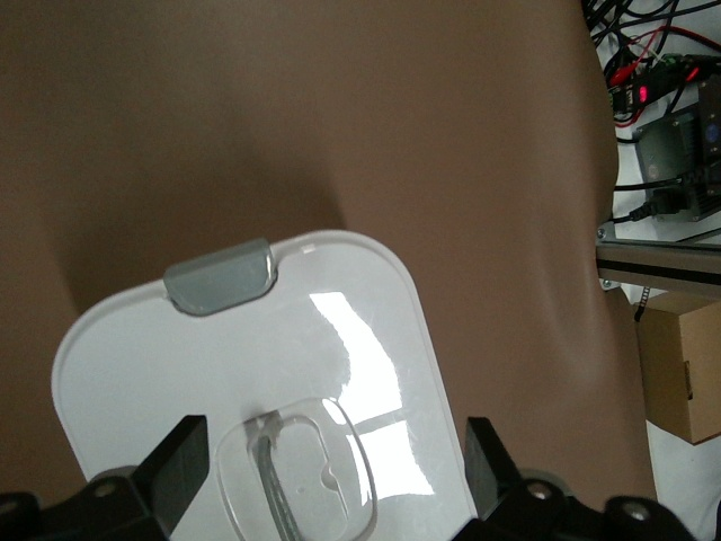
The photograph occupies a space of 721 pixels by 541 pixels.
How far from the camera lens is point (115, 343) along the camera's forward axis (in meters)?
0.256

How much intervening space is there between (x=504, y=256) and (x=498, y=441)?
1.235 feet

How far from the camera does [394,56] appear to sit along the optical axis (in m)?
0.425

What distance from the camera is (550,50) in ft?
1.530

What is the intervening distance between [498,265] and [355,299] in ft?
0.806

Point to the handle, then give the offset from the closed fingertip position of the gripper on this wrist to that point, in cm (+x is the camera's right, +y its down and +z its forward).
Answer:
[295,467], offset (-3.6, 6.9, 13.3)

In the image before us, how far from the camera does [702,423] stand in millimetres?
524

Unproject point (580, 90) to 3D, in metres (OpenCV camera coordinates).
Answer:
(0.241, -0.205, 0.481)

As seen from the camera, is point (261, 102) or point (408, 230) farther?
point (408, 230)

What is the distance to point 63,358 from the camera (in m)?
0.249

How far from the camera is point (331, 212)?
0.429 metres

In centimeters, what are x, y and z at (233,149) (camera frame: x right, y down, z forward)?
(-11.9, -11.6, 39.9)

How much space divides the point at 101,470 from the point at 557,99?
528mm

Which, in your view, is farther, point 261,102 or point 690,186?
point 690,186

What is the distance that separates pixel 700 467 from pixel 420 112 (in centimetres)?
64.5

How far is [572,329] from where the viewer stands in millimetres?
511

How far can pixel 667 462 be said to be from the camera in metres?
0.604

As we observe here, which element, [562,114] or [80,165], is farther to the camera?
[562,114]
